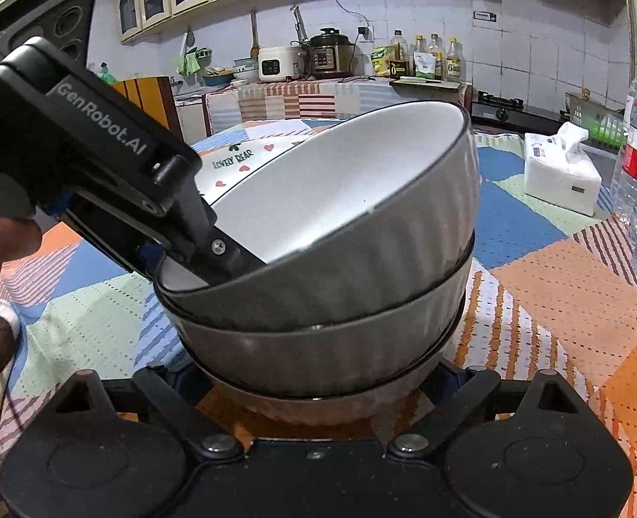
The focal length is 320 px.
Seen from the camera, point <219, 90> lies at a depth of 156 cm.
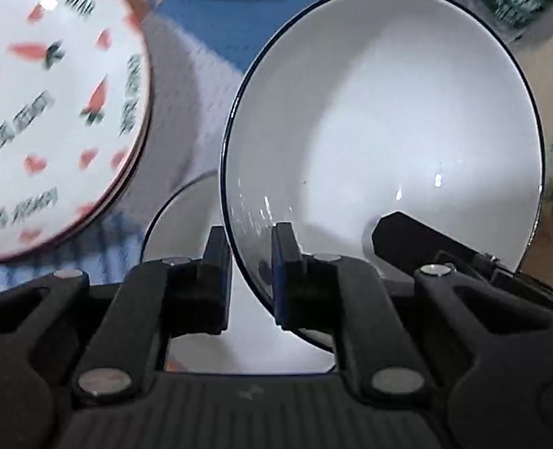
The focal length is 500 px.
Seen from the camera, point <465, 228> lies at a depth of 19 cm.
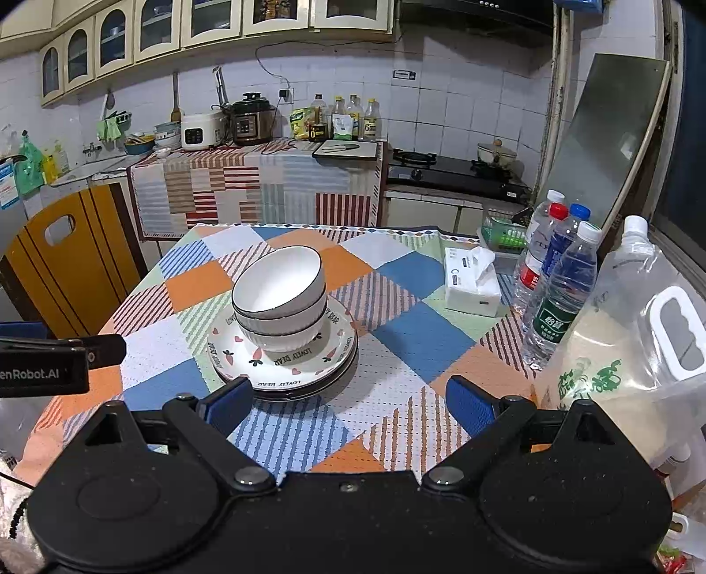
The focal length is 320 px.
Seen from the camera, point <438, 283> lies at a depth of 56 cm.
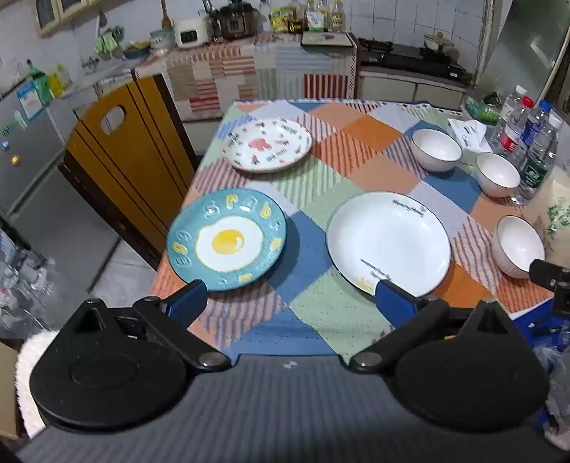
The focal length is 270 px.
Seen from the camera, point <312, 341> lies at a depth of 32 cm.
